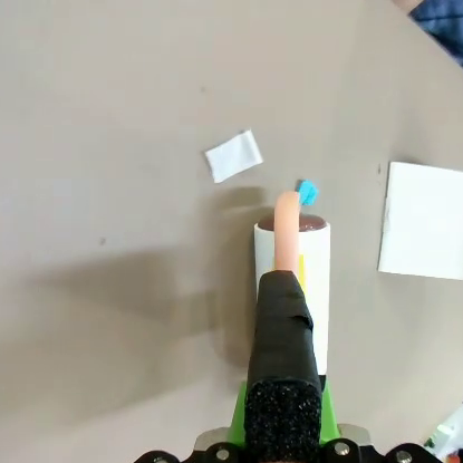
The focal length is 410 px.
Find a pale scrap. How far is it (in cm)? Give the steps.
Pixel: (233, 156)
Endpoints: (225, 140), (240, 172)
Size in the image = √((240 - 225)² + (172 - 140)²) = 35 px
Physical size ≈ 2.1 cm
Distance = focal length · physical size / size in the image = 410 · 2.1 / 35 = 24.6 cm
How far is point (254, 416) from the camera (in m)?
0.099
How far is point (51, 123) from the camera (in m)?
0.157
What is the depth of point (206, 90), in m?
0.207
